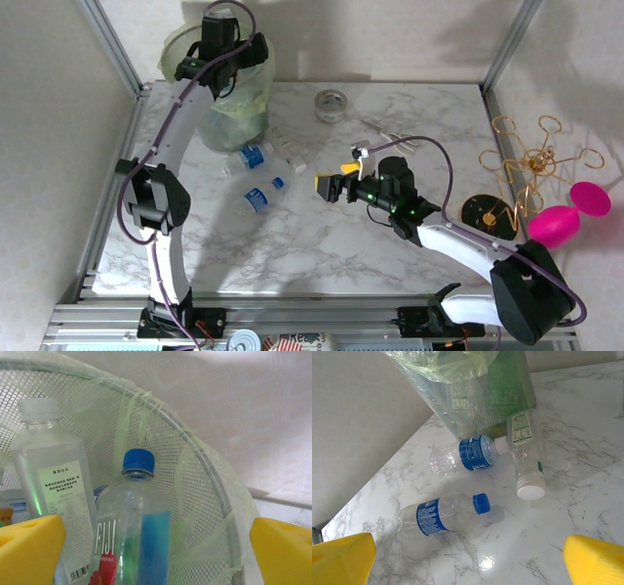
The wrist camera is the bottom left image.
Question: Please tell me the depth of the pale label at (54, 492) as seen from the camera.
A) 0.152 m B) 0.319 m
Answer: A) 0.152 m

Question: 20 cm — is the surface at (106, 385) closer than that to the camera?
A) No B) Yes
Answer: B) Yes

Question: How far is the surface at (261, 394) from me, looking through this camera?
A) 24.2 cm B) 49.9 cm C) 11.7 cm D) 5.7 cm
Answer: A) 24.2 cm

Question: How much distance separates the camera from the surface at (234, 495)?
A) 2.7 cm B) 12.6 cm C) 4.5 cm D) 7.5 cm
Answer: B) 12.6 cm

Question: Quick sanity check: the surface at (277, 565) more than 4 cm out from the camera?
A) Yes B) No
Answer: A) Yes

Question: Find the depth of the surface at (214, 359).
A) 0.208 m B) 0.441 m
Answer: A) 0.208 m

